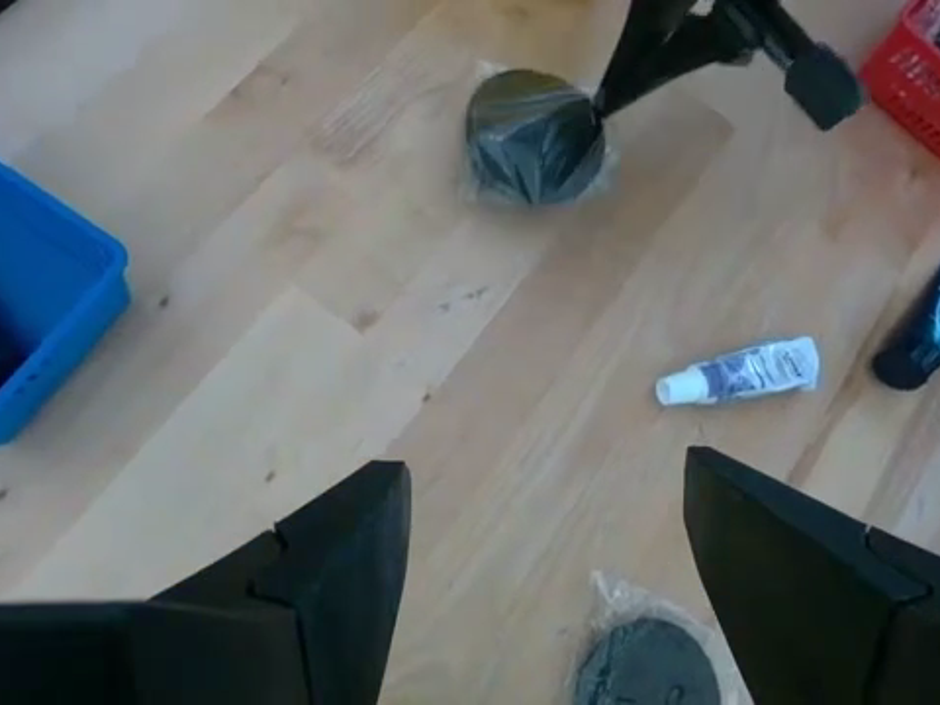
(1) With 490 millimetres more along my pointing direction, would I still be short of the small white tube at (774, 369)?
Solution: No.
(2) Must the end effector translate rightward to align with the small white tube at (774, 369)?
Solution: Yes.
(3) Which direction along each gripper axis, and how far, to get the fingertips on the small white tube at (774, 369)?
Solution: Right: 149 millimetres, down: 69 millimetres, forward: 230 millimetres.
